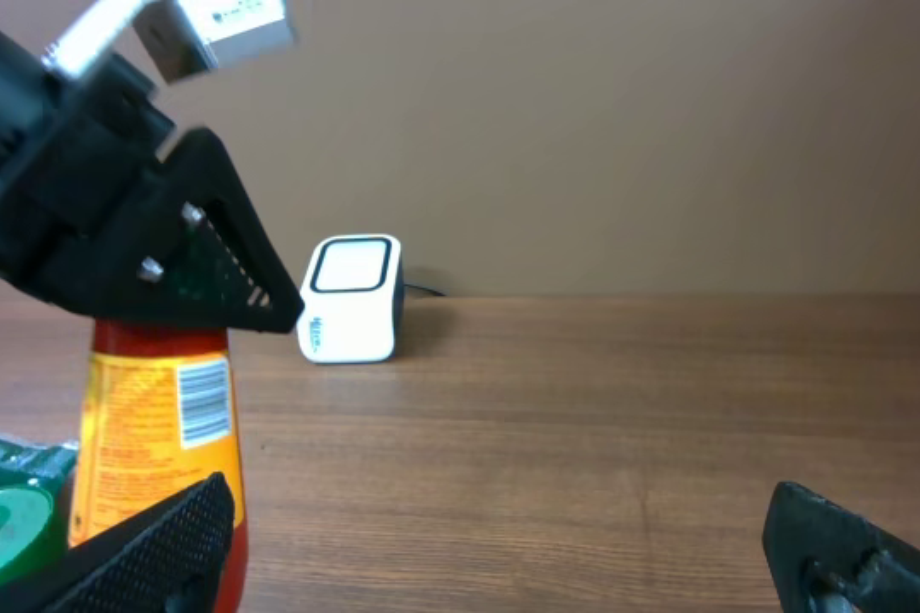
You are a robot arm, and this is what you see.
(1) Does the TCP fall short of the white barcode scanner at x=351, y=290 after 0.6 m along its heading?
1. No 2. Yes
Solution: 1.
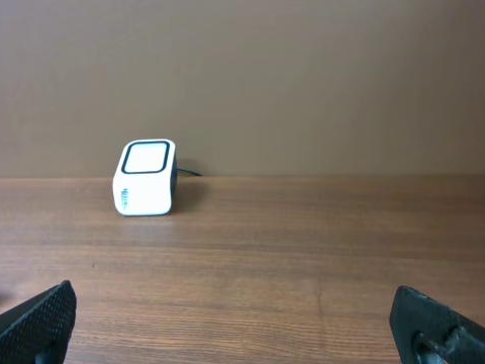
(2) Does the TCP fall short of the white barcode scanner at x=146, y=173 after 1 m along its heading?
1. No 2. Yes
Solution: 1.
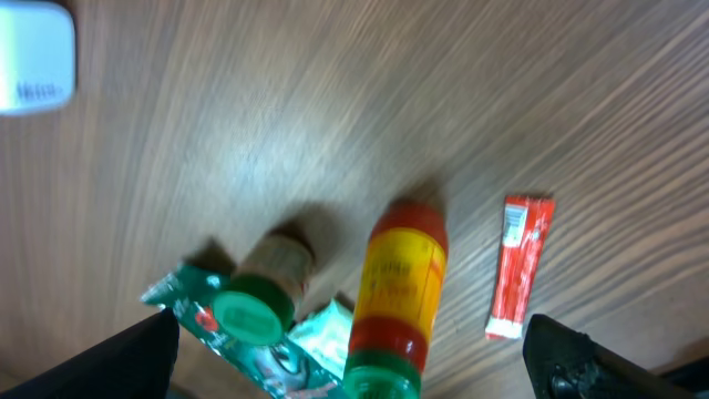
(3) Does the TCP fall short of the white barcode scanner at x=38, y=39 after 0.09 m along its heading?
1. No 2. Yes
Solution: 2.
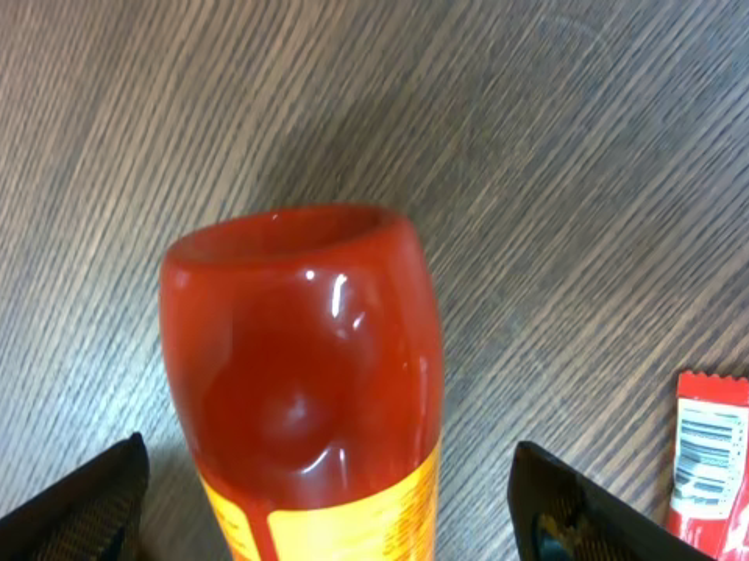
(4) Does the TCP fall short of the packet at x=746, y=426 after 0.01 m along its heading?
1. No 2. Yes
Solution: 2.
